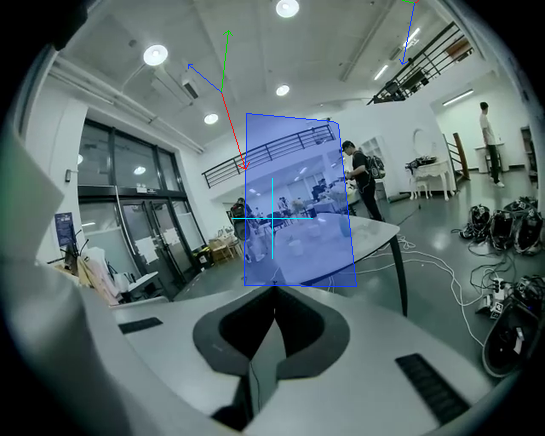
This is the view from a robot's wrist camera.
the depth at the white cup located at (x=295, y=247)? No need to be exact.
~0.7 m
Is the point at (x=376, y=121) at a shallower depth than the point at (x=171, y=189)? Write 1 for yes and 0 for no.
1
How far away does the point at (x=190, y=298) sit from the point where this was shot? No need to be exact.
~2.1 m
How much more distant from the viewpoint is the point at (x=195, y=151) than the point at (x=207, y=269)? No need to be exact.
~1.4 m
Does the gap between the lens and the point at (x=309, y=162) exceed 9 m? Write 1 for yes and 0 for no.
0
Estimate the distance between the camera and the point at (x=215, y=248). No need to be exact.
~3.9 m
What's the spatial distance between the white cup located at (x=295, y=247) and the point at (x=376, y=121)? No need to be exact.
~4.4 m
